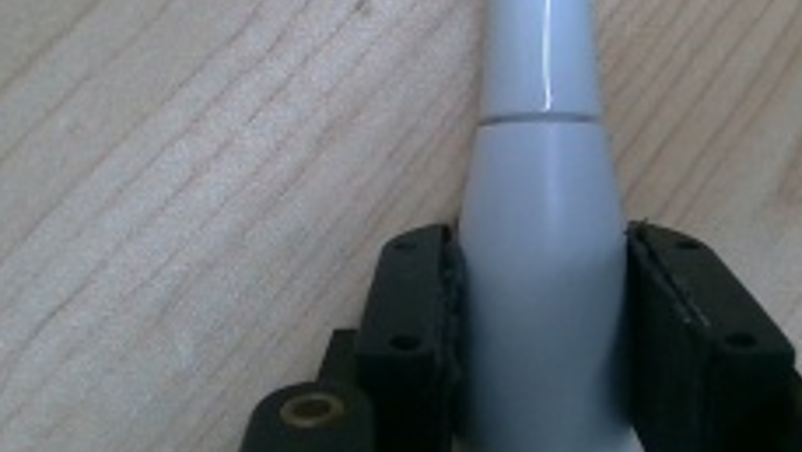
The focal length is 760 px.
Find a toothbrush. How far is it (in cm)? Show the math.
Location: (541, 36)
Opposite edges: (460, 245), (621, 245)
Apparent size = 621 - 460 = 161 px
Actual size ≈ 1.9 cm
Depth = focal length * actual size / apparent size = 760 * 1.9 / 161 = 9.0 cm
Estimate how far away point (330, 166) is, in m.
0.109
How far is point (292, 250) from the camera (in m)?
0.109
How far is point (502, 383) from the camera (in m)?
0.086
